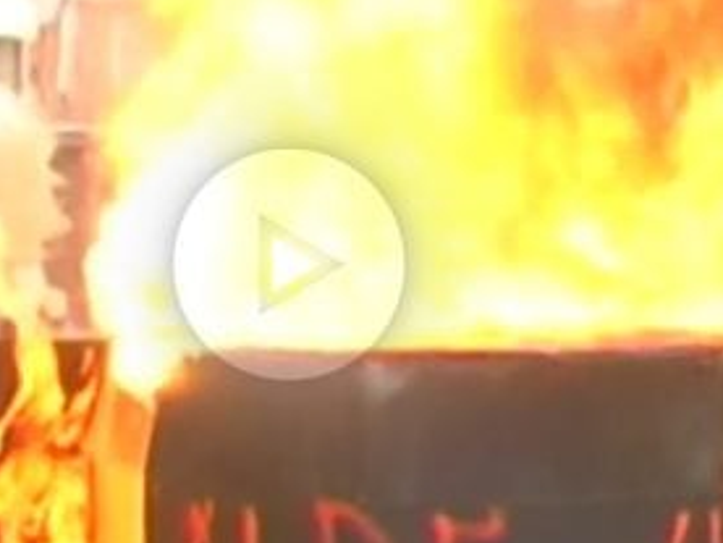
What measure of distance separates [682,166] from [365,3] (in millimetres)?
764

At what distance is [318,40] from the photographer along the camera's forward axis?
19.3 ft

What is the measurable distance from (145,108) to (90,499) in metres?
1.30

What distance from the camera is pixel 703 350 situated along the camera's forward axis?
14.3 ft

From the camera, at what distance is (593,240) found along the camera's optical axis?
5.71 meters

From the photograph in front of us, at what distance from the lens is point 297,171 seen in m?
5.37

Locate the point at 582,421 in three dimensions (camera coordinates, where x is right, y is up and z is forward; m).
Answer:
(0.34, -0.23, 4.30)

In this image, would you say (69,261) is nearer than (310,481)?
No

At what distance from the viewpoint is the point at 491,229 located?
5.77m

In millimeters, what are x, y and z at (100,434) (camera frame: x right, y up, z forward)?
(-452, -282, 4772)

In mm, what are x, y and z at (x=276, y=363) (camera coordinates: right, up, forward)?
(-137, -148, 4448)

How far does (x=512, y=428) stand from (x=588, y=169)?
1.74 m

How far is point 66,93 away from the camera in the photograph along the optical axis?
34343 millimetres

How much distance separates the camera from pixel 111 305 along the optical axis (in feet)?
17.0

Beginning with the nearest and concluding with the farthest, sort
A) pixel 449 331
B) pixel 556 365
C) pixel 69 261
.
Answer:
pixel 556 365
pixel 449 331
pixel 69 261

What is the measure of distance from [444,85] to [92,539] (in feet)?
5.65

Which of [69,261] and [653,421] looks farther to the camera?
[69,261]

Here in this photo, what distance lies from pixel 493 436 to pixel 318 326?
582mm

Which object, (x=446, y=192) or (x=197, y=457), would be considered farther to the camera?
(x=446, y=192)

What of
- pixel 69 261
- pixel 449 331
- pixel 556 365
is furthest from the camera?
pixel 69 261

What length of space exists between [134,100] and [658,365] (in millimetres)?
1985

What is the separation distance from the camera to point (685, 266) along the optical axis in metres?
5.74

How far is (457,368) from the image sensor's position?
4.28 m
